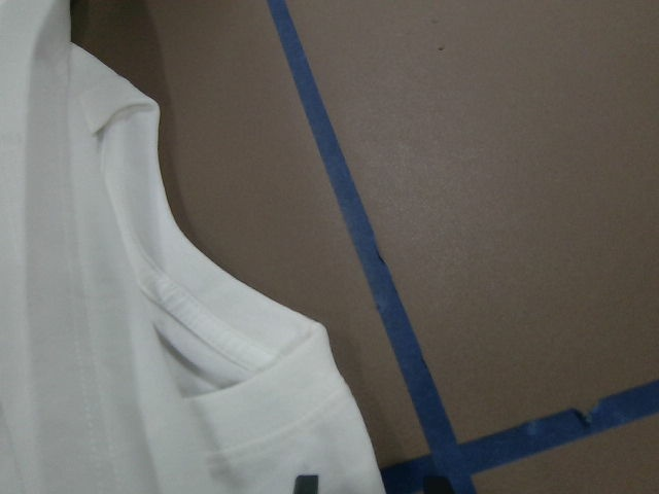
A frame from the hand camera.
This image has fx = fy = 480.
The ribbed collar at x=206, y=341 is how far from the camera?
Options: 185 mm | 113 mm
185 mm
The surface at x=412, y=266 is how far from the camera?
Options: 196 mm | 123 mm
196 mm
The surface at x=352, y=22 is how far from the camera?
Options: 264 mm | 445 mm
264 mm
The surface at x=283, y=413 is how far from the camera?
Options: 168 mm | 93 mm
168 mm
The surface at x=219, y=141 is how far from the camera?
Options: 371 mm | 232 mm | 145 mm | 595 mm
232 mm
The surface at x=118, y=388 is how far from the camera?
Options: 333 mm | 172 mm
172 mm
